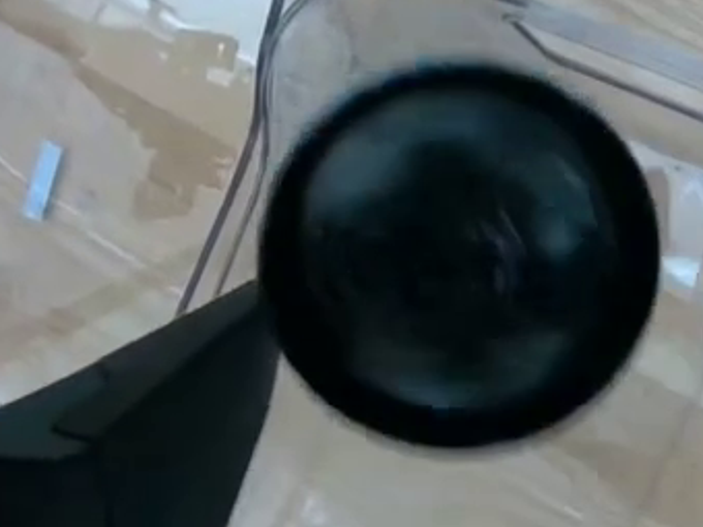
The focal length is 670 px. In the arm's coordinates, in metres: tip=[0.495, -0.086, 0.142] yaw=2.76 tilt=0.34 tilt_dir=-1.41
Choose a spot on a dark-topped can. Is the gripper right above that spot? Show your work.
Dark-topped can: pixel (464, 253)
Spot straight below the gripper: (499, 299)
Offset right in the picture ≈ -0.005 m
Offset up in the picture ≈ 0.009 m
Picture right, in the arm's axes = (cos(yaw), sin(yaw)) = (cos(2.76), sin(2.76)) = (-0.928, 0.372)
Picture up, in the arm's axes = (-sin(yaw), cos(yaw)) = (-0.372, -0.928)
Move = offset right · picture right + offset up · picture up = -0.005 · (-0.928, 0.372) + 0.009 · (-0.372, -0.928) = (0.001, -0.010) m
New position = tip + move = (0.495, -0.086) + (0.001, -0.010) = (0.496, -0.096) m
Distance to move = √(0.001² + (-0.010)²) = 0.010 m
Lined up (within 0.02 m)? 0.010 < 0.02, so yes
